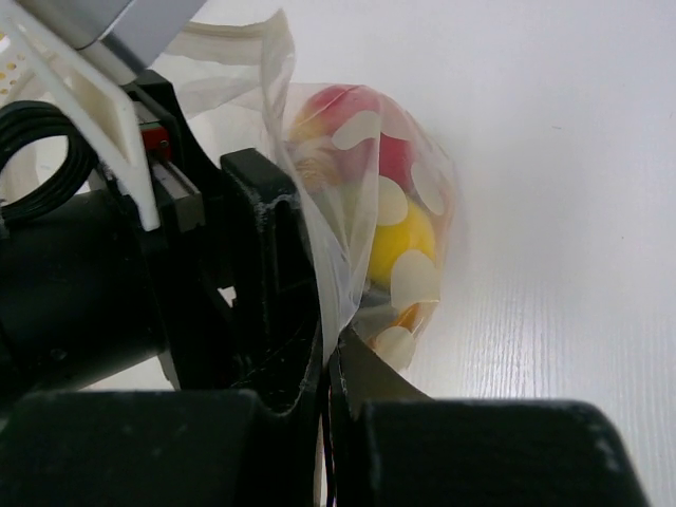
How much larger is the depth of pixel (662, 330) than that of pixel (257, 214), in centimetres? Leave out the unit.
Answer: 18.7
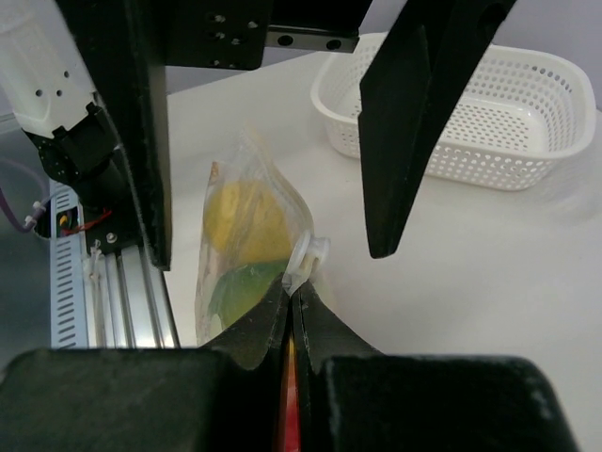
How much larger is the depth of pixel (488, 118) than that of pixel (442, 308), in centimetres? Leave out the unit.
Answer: 17.8
